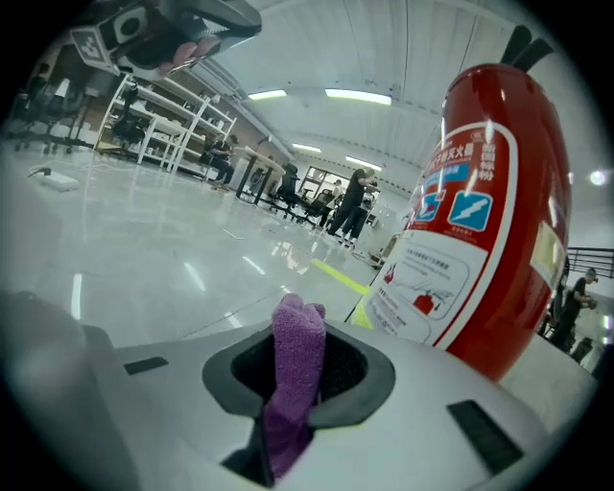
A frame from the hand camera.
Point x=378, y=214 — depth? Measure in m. 4.876
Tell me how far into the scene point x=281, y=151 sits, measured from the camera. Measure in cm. 529.3
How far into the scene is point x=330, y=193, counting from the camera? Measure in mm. 3594
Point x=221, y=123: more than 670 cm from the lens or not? no
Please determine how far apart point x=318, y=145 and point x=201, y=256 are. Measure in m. 5.279
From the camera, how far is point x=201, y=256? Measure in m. 0.314
